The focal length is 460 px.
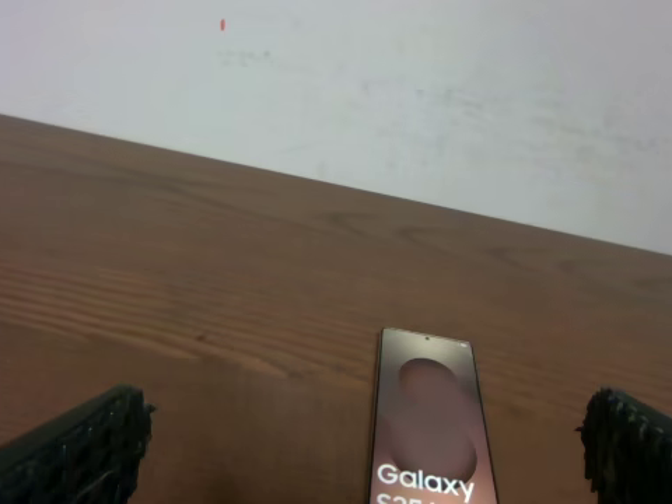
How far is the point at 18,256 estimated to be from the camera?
1.244 feet

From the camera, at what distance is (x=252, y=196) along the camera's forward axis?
1.765ft

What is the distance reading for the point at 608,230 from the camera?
1.997 feet

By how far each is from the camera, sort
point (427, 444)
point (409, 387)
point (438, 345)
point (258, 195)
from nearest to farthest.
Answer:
point (427, 444) → point (409, 387) → point (438, 345) → point (258, 195)

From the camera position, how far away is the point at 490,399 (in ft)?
1.08

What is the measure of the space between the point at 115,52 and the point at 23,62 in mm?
116

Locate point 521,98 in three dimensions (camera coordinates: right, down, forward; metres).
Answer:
(0.226, -0.187, 0.537)

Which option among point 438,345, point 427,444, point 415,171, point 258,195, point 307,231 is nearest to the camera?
point 427,444

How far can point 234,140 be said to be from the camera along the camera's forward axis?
1.956 feet

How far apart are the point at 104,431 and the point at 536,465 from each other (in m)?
0.29

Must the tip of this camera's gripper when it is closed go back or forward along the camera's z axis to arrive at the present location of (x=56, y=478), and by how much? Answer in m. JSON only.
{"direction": "back", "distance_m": 0.022}

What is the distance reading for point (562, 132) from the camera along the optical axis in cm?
55.1

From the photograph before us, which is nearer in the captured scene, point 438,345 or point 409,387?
point 409,387

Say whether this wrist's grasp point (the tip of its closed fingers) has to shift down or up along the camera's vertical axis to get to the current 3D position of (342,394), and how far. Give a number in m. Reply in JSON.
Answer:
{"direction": "down", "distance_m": 0.063}

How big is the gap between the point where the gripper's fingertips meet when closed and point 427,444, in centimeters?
20.7

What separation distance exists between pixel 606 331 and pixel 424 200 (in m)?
0.28

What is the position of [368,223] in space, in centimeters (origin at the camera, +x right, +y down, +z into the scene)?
(3.9, -3.4, 53.5)

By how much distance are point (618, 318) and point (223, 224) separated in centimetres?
42.1

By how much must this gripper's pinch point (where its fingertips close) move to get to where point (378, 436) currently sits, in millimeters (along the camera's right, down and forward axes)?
(20, 80, 185)

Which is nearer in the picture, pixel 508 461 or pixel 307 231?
pixel 508 461

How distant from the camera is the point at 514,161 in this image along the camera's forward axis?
0.57m

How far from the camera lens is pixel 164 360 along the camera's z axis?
314 millimetres

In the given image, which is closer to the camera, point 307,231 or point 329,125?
point 307,231

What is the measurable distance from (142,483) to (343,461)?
10.9cm

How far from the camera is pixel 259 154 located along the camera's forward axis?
1.976ft

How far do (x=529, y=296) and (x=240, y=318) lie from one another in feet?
0.96

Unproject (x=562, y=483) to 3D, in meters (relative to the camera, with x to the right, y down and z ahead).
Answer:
(0.144, 0.148, 0.277)
